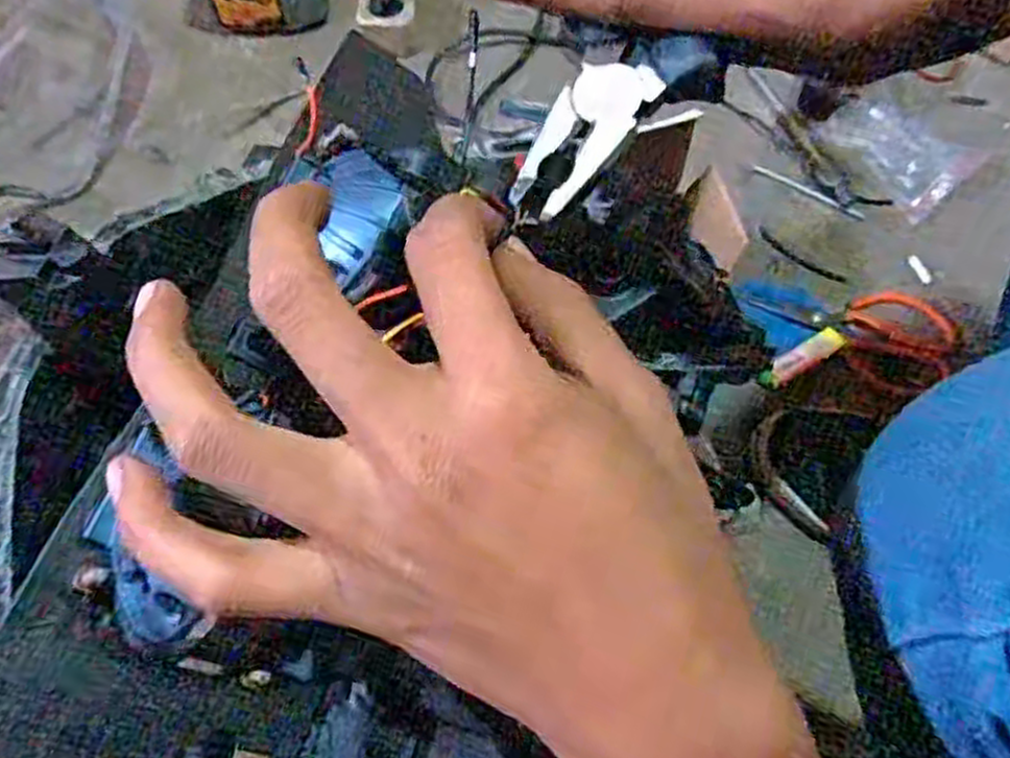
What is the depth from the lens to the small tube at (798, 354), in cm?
69.1
